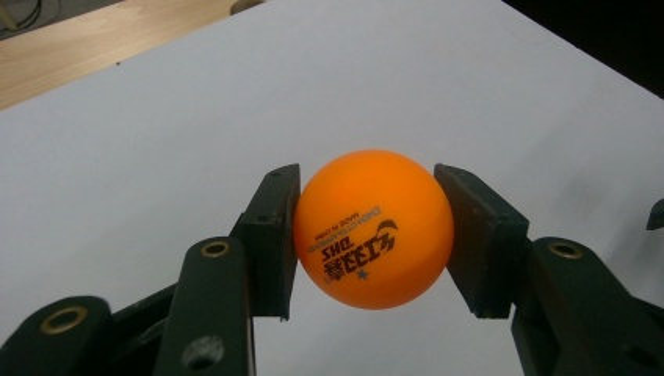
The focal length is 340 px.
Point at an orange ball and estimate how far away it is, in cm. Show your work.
Pixel: (373, 231)
Edges: (295, 230), (453, 230)
Size in the image = 453 - 295 = 158 px
Physical size ≈ 4.0 cm
Distance from the camera = focal length * physical size / size in the image = 340 * 4.0 / 158 = 8.6 cm
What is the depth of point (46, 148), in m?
0.23
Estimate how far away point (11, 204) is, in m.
0.21
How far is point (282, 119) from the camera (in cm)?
27.3
